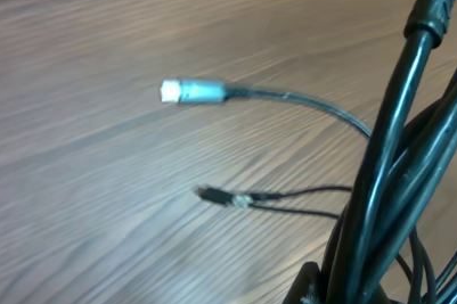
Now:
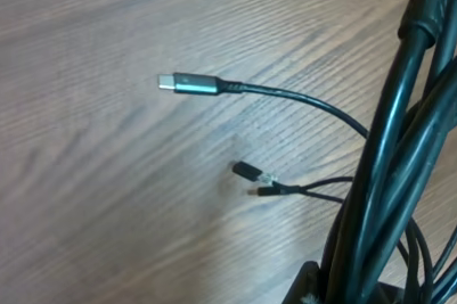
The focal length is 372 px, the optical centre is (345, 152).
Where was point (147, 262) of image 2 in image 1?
out of view
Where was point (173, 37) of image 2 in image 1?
[123, 172]
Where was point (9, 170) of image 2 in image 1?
out of view
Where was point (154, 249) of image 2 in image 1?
out of view
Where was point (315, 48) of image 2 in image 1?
[255, 171]
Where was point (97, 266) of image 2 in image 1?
out of view
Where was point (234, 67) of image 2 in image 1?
[181, 194]
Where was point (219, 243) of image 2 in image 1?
out of view
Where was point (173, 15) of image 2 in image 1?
[123, 152]
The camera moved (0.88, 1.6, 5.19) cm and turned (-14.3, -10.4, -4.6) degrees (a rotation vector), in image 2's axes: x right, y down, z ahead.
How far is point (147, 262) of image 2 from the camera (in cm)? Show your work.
In image 1: out of view, so can't triangulate
Estimated depth ≈ 31.1 cm
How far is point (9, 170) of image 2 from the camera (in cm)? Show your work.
In image 1: out of view, so can't triangulate
Estimated depth ≈ 28.5 cm
